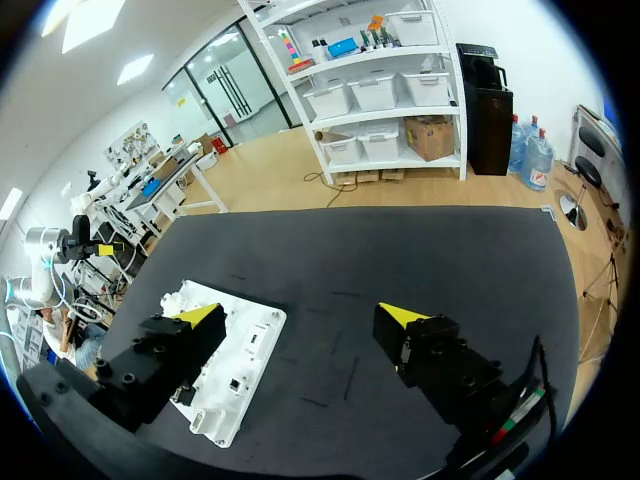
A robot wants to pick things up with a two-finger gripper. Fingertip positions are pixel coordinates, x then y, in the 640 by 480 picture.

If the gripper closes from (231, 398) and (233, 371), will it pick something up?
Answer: No

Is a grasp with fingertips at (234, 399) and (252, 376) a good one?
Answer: Yes

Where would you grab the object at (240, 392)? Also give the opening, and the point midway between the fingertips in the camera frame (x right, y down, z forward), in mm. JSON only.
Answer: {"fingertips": [[240, 401], [243, 372]], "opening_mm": 47, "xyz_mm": [-95, 216, 231]}

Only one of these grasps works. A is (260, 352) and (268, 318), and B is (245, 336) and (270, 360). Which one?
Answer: B

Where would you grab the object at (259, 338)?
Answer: [[246, 325], [288, 331]]

